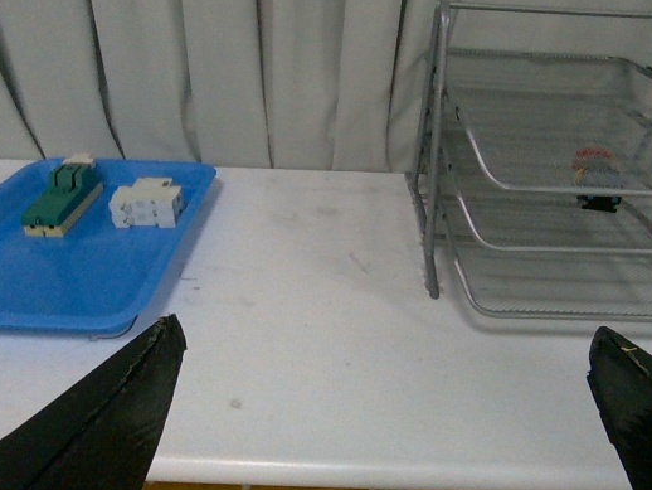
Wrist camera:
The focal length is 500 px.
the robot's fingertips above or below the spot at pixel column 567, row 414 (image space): above
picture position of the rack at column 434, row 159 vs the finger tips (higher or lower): higher
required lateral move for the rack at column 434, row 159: right
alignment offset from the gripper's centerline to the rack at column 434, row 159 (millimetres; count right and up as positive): (94, -135)
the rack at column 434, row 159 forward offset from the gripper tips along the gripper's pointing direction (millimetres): 391
